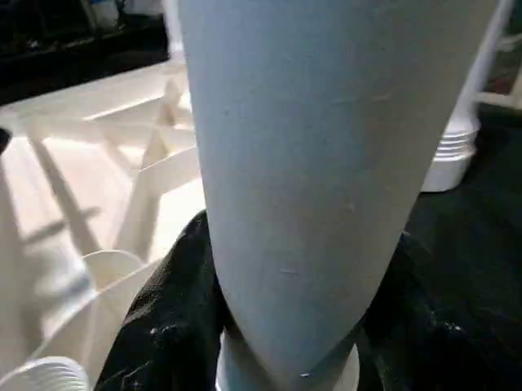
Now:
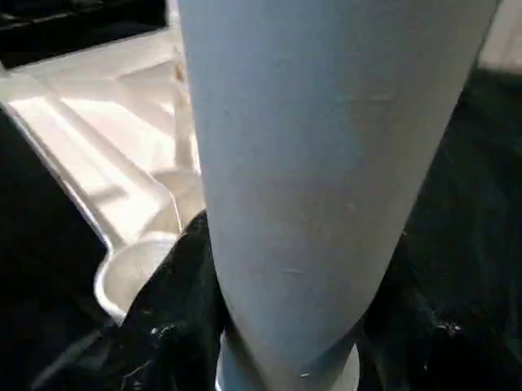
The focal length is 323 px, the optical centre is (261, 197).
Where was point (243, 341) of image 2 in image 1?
on the gripper
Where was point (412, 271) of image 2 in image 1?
on the gripper
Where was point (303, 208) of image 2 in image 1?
moved
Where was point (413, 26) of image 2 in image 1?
on the gripper
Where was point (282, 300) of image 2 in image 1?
moved
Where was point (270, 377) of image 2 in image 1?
moved
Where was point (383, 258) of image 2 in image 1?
on the gripper
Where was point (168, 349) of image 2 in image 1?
on the gripper
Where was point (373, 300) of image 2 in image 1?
on the gripper
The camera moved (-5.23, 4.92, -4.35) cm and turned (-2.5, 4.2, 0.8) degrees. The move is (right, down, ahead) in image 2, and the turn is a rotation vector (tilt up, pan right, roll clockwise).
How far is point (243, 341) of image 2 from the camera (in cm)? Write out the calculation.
In image 1: it moves with the camera, so can't triangulate
Estimated depth ≈ 7.8 cm
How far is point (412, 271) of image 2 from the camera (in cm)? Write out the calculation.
In image 1: it moves with the camera, so can't triangulate
Estimated depth ≈ 6.8 cm
